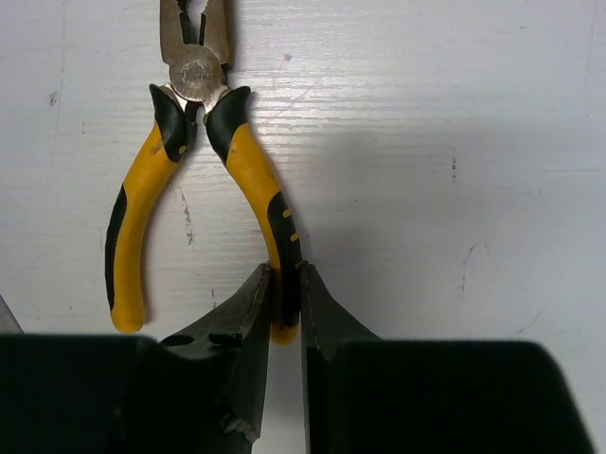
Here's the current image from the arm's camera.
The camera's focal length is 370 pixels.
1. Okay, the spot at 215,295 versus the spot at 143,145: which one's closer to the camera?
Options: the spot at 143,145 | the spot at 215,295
the spot at 143,145
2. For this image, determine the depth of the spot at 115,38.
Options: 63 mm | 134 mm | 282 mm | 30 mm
134 mm
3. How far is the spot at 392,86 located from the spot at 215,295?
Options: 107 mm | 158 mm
107 mm
